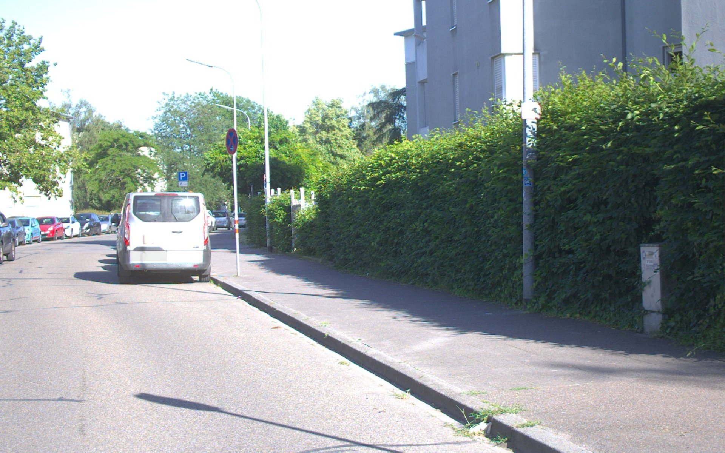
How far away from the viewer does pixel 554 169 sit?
1575 centimetres

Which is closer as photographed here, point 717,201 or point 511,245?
point 717,201

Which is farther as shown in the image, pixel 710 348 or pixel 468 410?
pixel 710 348

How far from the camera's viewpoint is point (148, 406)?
33.0ft

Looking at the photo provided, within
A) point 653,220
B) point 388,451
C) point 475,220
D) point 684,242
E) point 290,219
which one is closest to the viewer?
point 388,451

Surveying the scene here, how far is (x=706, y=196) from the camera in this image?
1174 centimetres

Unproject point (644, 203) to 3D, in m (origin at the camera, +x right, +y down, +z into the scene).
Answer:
(2.92, -0.19, 13.28)

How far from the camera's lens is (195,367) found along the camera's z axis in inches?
494

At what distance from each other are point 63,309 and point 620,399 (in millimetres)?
12727

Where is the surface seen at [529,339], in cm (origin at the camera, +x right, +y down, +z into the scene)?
(171, 118, 1311)

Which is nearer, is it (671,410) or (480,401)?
(671,410)

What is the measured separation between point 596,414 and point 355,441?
160 centimetres

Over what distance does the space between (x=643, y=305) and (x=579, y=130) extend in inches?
103

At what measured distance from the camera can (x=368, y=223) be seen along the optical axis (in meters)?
26.4

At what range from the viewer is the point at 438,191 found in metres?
21.5

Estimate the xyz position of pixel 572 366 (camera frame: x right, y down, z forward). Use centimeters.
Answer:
(181, 122, 1102)

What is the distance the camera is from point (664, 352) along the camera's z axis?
38.2 ft

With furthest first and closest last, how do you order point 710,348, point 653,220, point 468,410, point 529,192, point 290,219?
1. point 290,219
2. point 529,192
3. point 653,220
4. point 710,348
5. point 468,410

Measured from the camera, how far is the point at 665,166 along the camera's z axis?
12.6 m

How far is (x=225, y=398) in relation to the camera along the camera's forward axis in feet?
34.4

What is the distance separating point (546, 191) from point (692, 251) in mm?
3961

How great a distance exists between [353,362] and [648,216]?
133 inches

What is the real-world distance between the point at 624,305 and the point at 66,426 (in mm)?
7072
